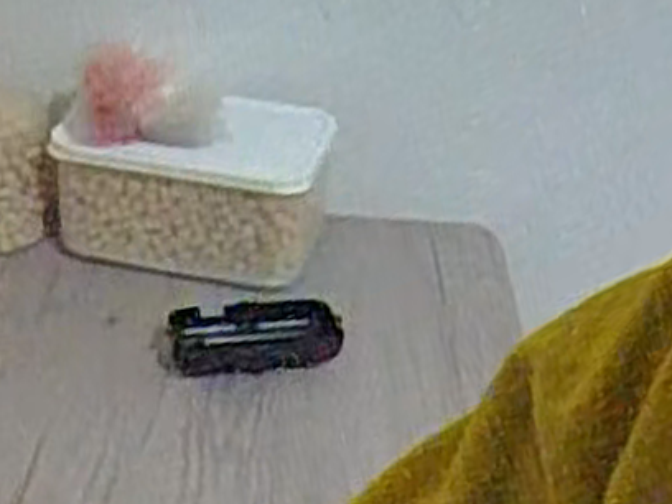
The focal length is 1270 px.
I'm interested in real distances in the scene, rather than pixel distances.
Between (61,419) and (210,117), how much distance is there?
26.9 cm

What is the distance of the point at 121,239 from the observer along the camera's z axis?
0.902 metres

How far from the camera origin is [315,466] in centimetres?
76.6

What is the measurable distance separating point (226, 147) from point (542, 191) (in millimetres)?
305

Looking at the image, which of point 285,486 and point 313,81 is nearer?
point 285,486

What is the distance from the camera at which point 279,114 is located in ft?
2.995

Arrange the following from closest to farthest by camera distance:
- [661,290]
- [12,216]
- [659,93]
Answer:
1. [661,290]
2. [12,216]
3. [659,93]

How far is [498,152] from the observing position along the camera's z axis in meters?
1.035

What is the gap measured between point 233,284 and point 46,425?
0.203 meters

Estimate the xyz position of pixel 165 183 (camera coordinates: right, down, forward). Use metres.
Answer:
(-0.116, -0.046, 0.863)

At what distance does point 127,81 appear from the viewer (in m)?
0.867

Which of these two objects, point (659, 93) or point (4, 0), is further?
point (659, 93)

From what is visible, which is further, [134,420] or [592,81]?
[592,81]

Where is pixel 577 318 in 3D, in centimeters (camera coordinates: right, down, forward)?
(5.4, 1.5, 28.7)

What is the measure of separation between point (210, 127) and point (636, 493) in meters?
0.698

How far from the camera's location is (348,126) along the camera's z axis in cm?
94.2

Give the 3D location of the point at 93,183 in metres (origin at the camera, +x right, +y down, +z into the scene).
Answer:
(-0.169, -0.048, 0.883)

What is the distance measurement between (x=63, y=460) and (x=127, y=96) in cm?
28.2

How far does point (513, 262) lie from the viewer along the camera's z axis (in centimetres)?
104.0

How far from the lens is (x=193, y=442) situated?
2.457 feet

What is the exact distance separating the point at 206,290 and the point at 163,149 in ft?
0.360

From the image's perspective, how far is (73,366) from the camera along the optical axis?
2.599ft

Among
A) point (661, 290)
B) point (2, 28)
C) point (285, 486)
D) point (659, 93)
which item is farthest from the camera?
point (659, 93)
